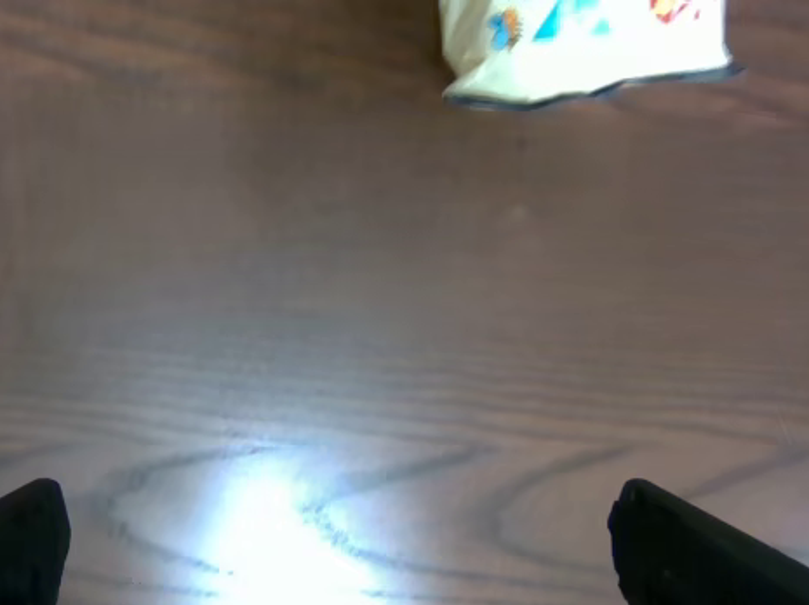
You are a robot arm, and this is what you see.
What's the lateral misalignment of the bag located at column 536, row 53 relative to the jaws?
Answer:
8.8 cm to the right
Along the gripper's pointing direction, how far is the fingertip plane from the bag?
Answer:
19.9 cm
In the wrist image, what vertical offset does the bag have from the end effector's pointing axis?
Answer:
6.7 cm up
